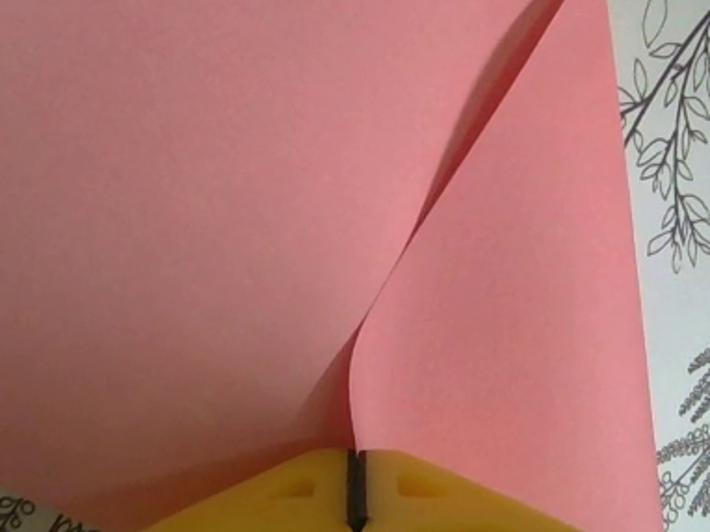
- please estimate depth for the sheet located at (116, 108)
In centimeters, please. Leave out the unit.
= 7.8
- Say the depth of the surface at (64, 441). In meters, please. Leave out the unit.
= 0.082
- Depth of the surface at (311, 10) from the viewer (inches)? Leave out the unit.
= 3.4
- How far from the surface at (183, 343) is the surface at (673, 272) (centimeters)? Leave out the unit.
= 7.9
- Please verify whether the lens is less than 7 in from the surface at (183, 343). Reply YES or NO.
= YES
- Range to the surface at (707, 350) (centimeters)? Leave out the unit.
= 12.4
